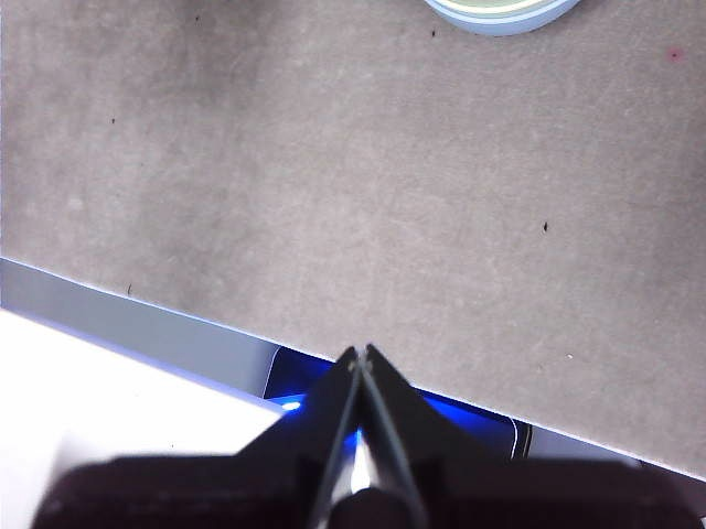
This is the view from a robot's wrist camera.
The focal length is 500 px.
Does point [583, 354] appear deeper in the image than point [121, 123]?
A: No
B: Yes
A
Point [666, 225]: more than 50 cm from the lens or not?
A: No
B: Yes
A
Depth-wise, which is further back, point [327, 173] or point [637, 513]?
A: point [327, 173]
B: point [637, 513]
A
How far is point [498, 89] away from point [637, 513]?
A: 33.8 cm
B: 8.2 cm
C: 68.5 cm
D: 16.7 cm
A
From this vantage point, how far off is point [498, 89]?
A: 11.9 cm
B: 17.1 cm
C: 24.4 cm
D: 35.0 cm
D
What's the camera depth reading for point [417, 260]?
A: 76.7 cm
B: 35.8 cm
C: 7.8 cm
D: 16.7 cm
B
